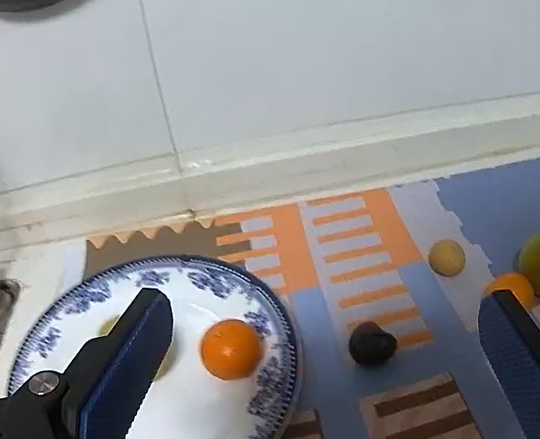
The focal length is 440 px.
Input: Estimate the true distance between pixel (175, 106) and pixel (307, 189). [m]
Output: 0.152 meters
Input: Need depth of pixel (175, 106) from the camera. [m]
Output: 0.386 meters
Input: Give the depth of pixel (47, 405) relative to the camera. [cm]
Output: 7.0 centimeters
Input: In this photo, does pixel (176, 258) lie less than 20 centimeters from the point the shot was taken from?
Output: nope
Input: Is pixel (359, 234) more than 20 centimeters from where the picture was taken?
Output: yep
